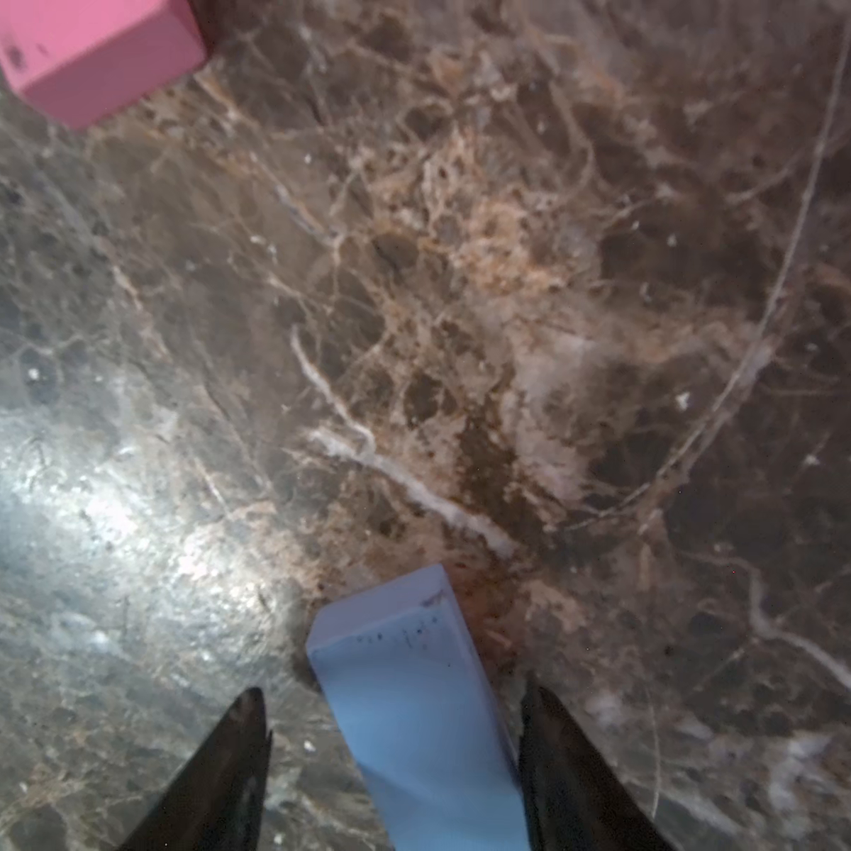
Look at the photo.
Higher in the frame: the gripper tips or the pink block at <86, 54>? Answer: the pink block at <86, 54>
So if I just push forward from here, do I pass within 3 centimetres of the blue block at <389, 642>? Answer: yes
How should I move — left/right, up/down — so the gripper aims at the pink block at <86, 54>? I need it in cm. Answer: 4.7 centimetres left, 10.4 centimetres up
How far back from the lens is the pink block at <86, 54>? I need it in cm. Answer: 7.3 centimetres
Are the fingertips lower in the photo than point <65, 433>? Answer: yes
